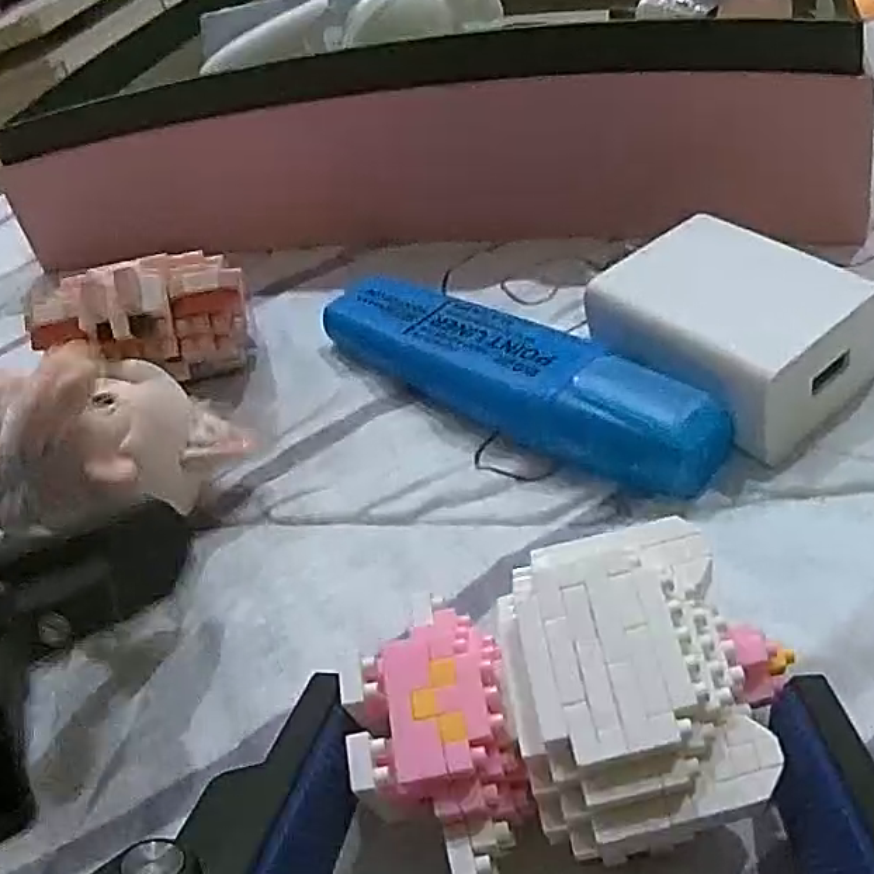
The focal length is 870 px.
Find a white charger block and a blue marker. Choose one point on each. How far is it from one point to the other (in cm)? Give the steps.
White charger block: at (772, 329), depth ≈ 15.1 cm
Blue marker: at (522, 380), depth ≈ 16.3 cm
Difference across the image ≈ 4.6 cm
Depth difference = 16.3 − 15.1 = 1.2 cm
Distance = √(difference across the image² + depth difference²) = √(4.6² + 1.2²) = 4.8 cm
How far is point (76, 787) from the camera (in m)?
0.124
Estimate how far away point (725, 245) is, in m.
0.173
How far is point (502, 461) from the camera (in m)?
0.167
